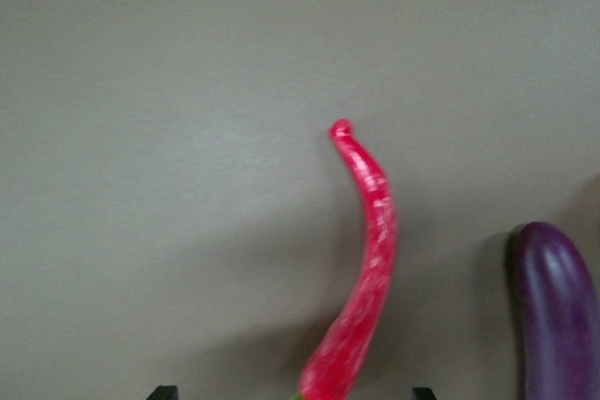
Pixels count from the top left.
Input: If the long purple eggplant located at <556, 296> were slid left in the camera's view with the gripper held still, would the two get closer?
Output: Yes
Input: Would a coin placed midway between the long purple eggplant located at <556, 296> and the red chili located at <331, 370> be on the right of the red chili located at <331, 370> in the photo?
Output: Yes
